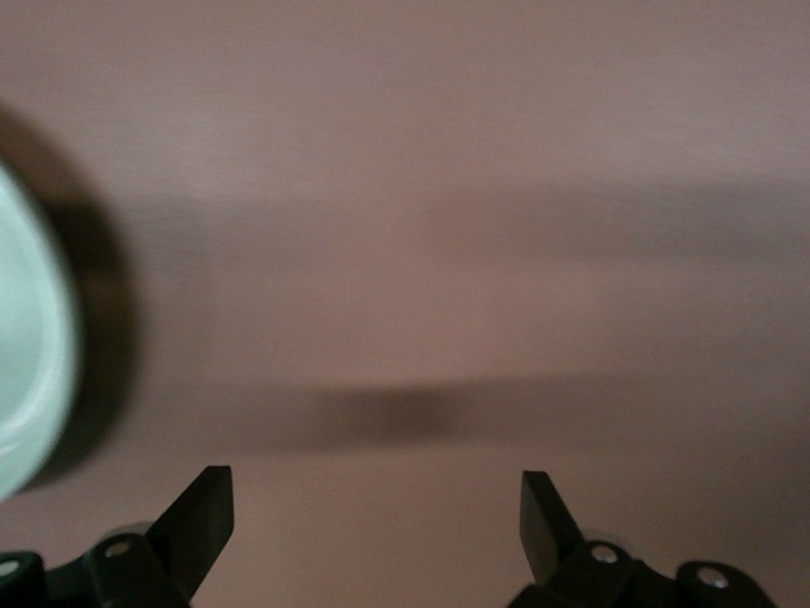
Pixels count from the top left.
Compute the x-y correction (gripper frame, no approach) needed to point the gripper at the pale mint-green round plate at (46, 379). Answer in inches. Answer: Move the gripper 6.0in left and 1.0in up.
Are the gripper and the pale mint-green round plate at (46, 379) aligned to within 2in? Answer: Nope
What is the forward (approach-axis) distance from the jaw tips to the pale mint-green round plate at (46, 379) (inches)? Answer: About 2.2in along the axis.
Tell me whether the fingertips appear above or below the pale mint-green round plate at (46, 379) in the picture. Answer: The fingertips appear below the pale mint-green round plate at (46, 379) in the picture.
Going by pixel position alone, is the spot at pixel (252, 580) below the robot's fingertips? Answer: Yep.
